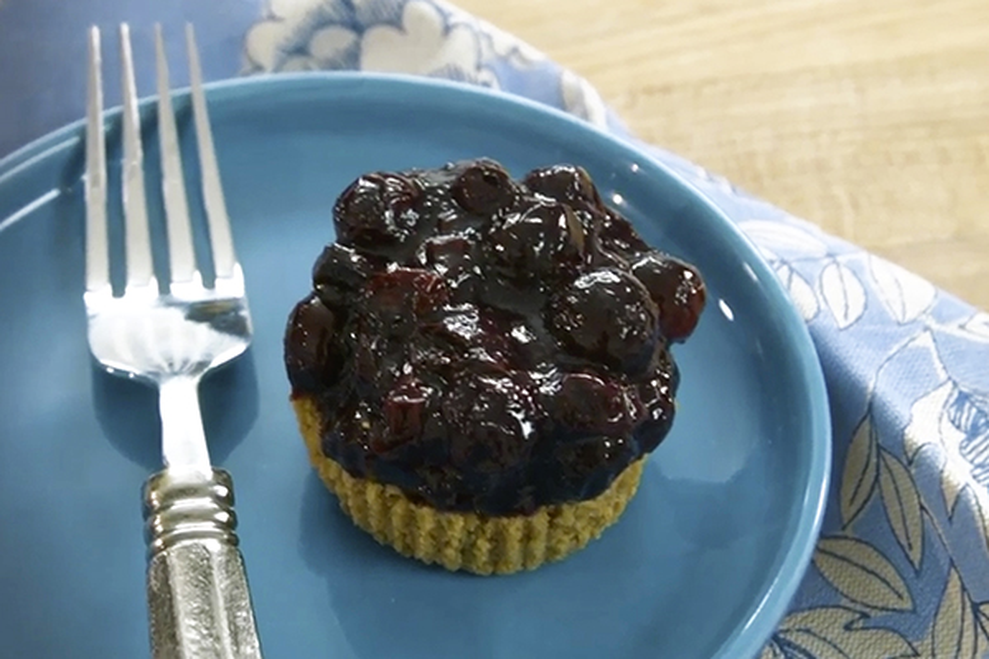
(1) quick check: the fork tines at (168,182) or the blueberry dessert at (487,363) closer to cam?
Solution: the blueberry dessert
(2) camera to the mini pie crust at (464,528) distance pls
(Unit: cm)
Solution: 30.9cm
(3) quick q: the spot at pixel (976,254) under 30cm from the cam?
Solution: no
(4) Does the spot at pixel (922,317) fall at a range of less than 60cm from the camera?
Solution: yes
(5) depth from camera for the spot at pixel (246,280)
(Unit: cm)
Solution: 35.5cm
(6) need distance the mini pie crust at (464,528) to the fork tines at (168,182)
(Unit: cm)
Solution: 9.4cm
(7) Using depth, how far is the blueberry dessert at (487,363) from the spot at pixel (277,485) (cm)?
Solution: 5.1cm
